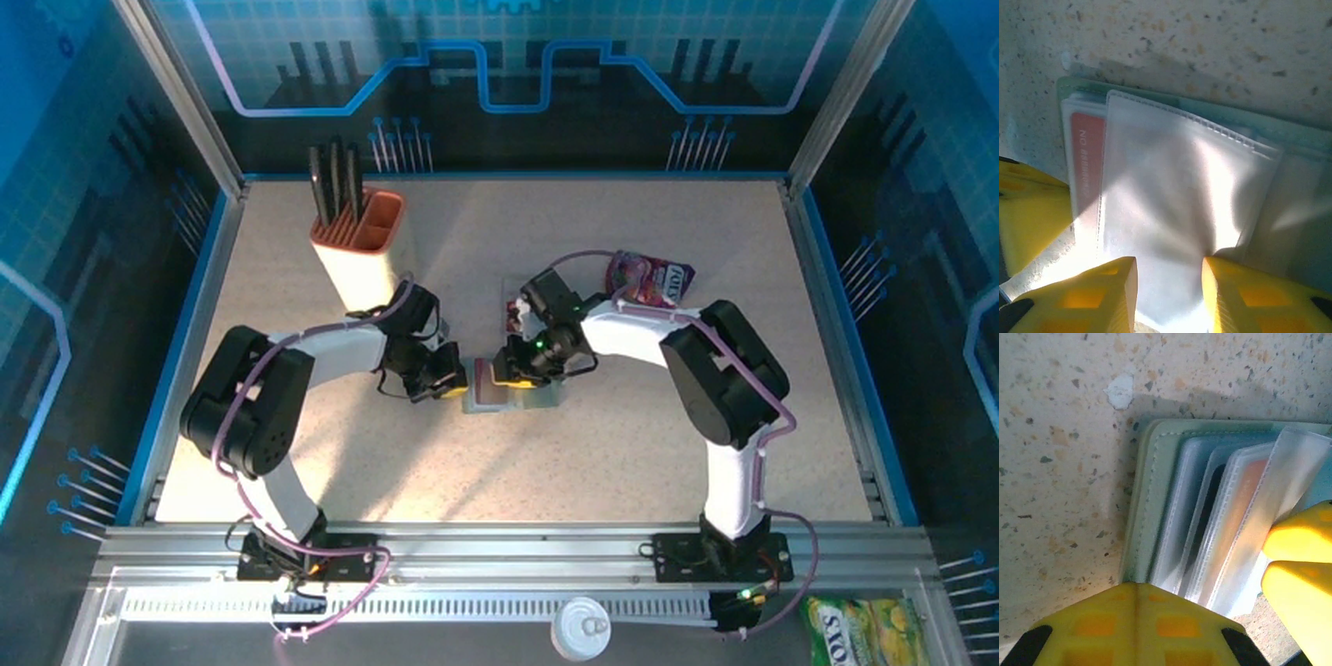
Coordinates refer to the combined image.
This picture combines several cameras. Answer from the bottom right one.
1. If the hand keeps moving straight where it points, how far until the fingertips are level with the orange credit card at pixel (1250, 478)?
1.7 cm
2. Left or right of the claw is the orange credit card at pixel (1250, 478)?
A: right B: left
A
